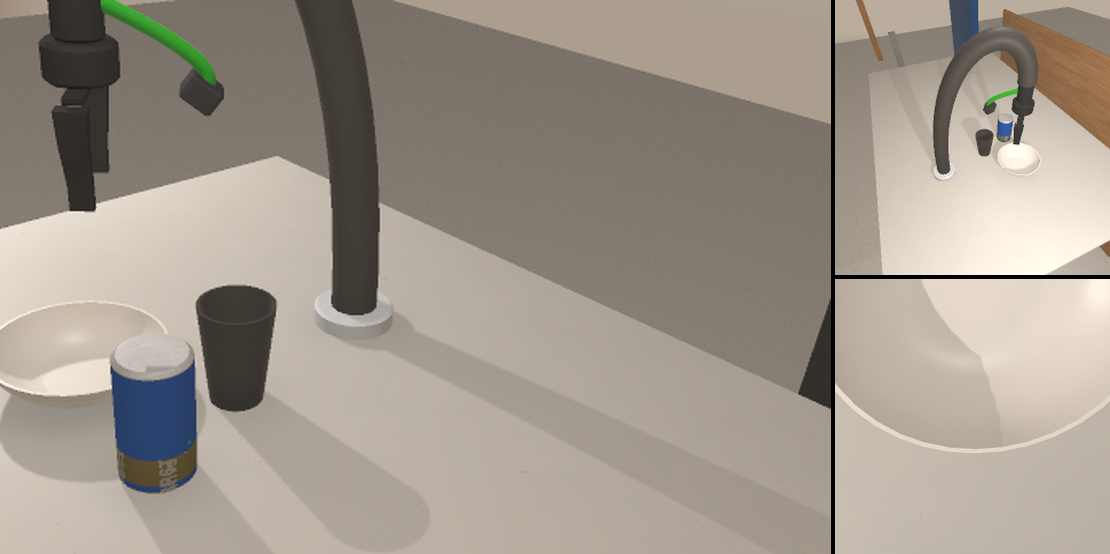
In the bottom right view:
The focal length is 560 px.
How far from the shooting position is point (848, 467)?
360 mm

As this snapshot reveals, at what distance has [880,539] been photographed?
1.318 ft

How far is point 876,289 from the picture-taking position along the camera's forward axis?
28.1cm

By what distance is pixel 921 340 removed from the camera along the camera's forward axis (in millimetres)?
304

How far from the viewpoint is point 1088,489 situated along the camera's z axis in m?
0.385

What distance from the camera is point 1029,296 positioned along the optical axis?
0.294 meters

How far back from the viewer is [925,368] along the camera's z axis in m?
0.308

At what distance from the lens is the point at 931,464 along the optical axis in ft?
1.190
